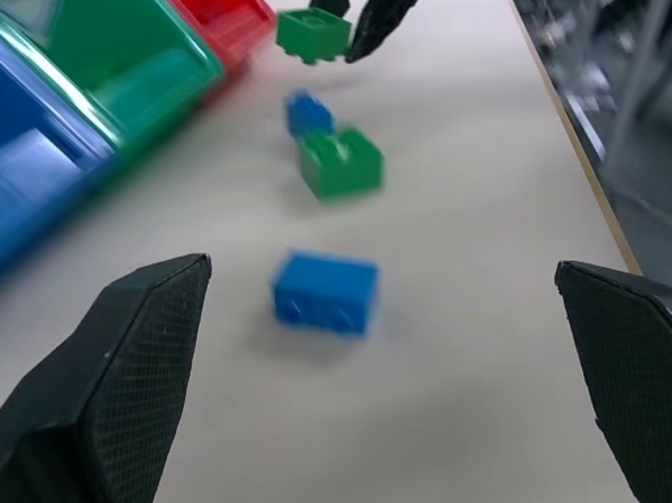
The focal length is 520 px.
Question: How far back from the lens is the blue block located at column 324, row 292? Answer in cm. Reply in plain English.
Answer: The z-distance from the camera to the blue block located at column 324, row 292 is 16.3 cm.

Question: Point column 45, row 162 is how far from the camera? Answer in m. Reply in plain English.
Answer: Point column 45, row 162 has a depth from the camera of 0.192 m.

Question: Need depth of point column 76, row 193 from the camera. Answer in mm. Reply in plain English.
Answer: Relative to the camera, point column 76, row 193 sits at a depth of 200 mm.

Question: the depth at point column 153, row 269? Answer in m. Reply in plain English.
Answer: Point column 153, row 269 lies at roughly 0.086 m from the camera.

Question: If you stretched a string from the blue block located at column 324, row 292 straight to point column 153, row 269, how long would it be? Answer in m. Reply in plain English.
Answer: The Euclidean distance from the blue block located at column 324, row 292 to point column 153, row 269 measures 0.082 m.

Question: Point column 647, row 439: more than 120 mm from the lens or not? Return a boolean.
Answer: False

